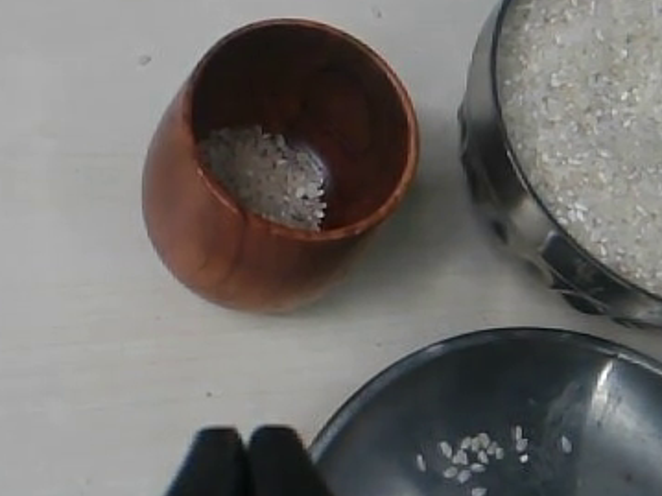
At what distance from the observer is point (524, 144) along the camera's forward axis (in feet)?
0.96

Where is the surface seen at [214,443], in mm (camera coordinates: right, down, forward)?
(-14, 24, 109)

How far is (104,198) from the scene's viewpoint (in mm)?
299

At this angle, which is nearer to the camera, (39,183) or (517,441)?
(39,183)

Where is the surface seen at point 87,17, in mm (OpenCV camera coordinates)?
(-87, -83, 320)

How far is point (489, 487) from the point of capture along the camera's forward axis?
306 millimetres

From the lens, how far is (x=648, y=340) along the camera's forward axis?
343 millimetres

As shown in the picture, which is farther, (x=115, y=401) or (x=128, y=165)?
(x=128, y=165)

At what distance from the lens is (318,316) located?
1.011 feet

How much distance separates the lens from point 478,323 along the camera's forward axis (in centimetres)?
32.8

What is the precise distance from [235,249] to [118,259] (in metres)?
0.07

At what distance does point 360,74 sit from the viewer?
0.866 ft

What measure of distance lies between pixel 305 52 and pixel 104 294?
100 mm

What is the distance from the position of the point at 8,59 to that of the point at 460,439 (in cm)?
20.0

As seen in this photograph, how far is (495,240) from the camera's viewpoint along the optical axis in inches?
13.45

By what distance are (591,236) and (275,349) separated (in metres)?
0.10

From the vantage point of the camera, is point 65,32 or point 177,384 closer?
point 177,384

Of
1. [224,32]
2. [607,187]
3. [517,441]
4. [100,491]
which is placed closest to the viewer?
[100,491]

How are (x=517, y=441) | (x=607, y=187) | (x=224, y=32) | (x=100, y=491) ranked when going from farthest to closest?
1. (x=224, y=32)
2. (x=517, y=441)
3. (x=607, y=187)
4. (x=100, y=491)

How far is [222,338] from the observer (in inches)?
11.62

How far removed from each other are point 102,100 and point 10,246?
2.46 inches

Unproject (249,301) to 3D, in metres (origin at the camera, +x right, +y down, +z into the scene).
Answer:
(-0.024, 0.016, 0.267)

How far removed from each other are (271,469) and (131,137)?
0.23 m
